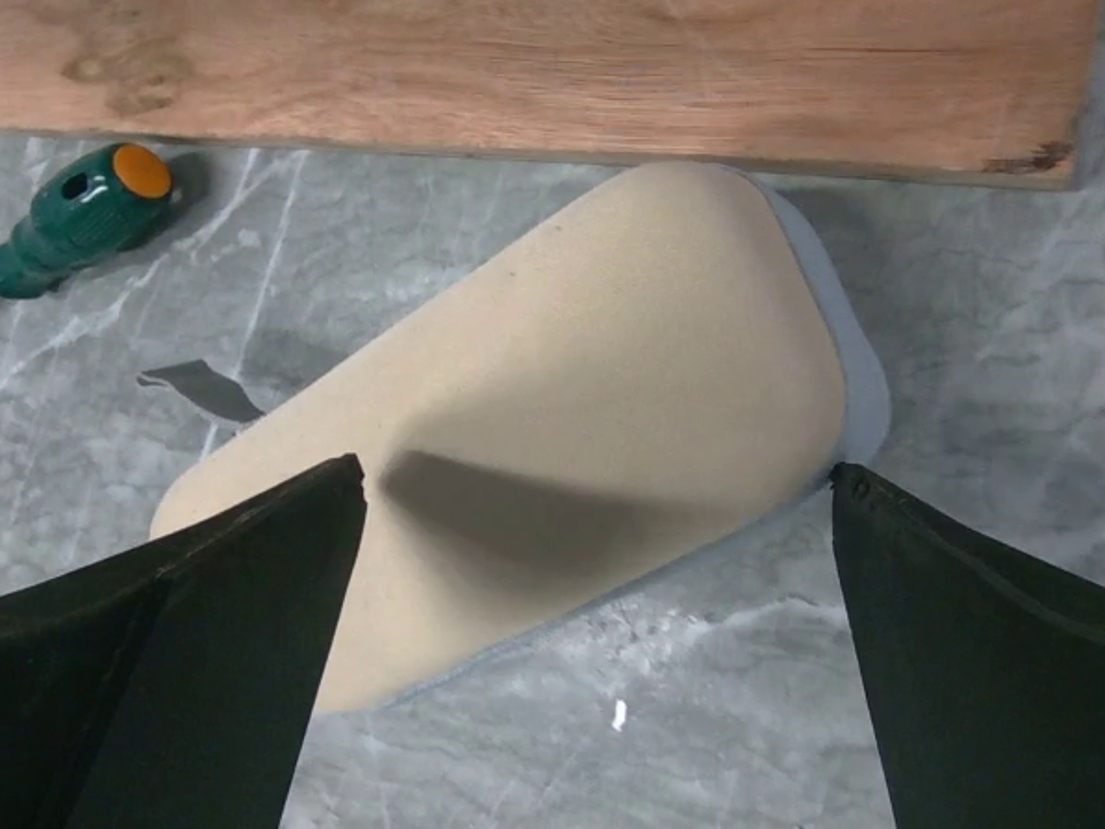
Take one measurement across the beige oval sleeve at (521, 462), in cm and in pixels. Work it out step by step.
True span ≈ 6.5 cm
Opposite edges: (421, 308), (606, 593)
Span in the image = √((606 − 421)² + (593 − 308)²) = 340 px
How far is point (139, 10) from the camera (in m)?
0.240
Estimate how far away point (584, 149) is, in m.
0.186
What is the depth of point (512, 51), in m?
0.192
